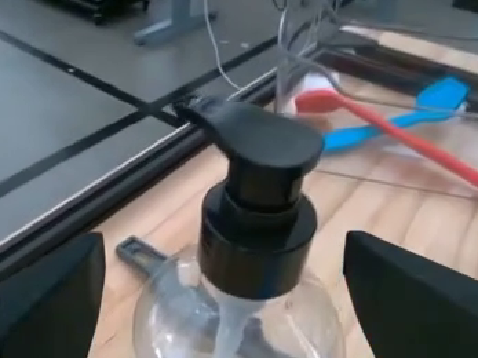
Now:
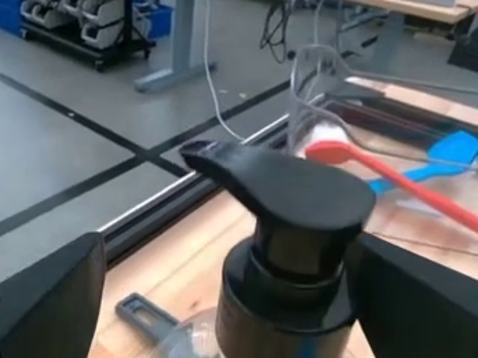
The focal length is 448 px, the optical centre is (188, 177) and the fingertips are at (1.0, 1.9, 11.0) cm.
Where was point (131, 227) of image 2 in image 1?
[129, 177]
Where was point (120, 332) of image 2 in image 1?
[120, 271]
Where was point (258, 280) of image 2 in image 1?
[231, 212]
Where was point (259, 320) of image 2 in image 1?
[233, 245]
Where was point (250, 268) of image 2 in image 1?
[224, 203]
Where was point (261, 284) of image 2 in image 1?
[233, 216]
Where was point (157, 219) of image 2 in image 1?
[155, 168]
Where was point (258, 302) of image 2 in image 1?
[232, 231]
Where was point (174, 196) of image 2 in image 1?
[169, 147]
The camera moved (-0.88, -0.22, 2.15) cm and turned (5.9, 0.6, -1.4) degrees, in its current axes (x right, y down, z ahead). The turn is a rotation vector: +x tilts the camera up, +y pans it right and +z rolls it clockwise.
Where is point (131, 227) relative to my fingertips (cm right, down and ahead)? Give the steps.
Match in image 1: (129, 177)
Lens distortion: small
With the camera's turn undone = (129, 177) rotated by (-5.9, -0.6, 1.4) degrees = (123, 222)
Parallax in x = 123 - 131 = -8 px, too small to triangulate
Depth by eye ≈ 34.3 cm
Right of the camera = (x - centre x) × depth / focal length = (131 - 188) × 34.3 / 448 = -4.4 cm
Down from the camera = (y - centre y) × depth / focal length = (227 - 177) × 34.3 / 448 = 3.8 cm
Offset = (right, down, depth) - fingertips = (-4.4, 3.8, 34.3) - (1.0, 1.9, 11.0) = (-5.4, 1.9, 23.3) cm
Between the fingers? no
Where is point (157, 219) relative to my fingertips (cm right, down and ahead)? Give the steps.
Match in image 1: (155, 168)
Lens distortion: small
With the camera's turn undone = (155, 168) rotated by (-5.9, -0.6, 1.4) degrees = (150, 213)
Parallax in x = 150 - 157 = -7 px, too small to triangulate
Depth by eye ≈ 35.3 cm
Right of the camera = (x - centre x) × depth / focal length = (157 - 188) × 35.3 / 448 = -2.4 cm
Down from the camera = (y - centre y) × depth / focal length = (219 - 177) × 35.3 / 448 = 3.3 cm
Offset = (right, down, depth) - fingertips = (-2.4, 3.3, 35.3) - (1.0, 1.9, 11.0) = (-3.4, 1.4, 24.3) cm
Between the fingers? no
